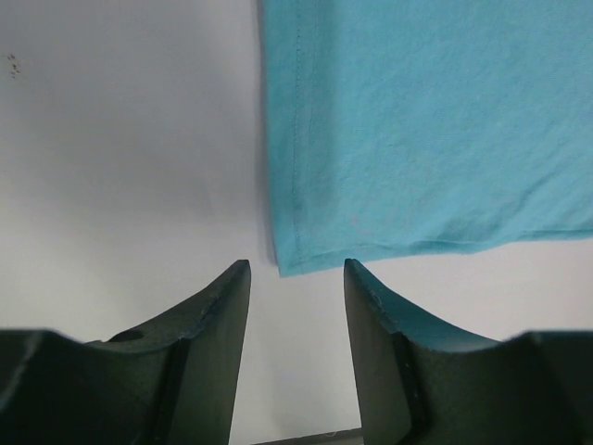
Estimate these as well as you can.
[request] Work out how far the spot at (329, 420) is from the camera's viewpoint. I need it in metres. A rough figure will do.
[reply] I'd say 0.31 metres.
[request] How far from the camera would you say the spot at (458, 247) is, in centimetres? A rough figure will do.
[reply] 19 centimetres from the camera.
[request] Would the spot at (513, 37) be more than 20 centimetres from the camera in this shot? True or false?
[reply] False
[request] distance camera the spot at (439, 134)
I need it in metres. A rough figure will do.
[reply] The depth is 0.15 metres.
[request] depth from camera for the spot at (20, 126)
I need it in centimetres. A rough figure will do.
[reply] That's 14 centimetres.
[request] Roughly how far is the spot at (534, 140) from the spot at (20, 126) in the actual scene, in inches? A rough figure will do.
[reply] The distance is about 8 inches.
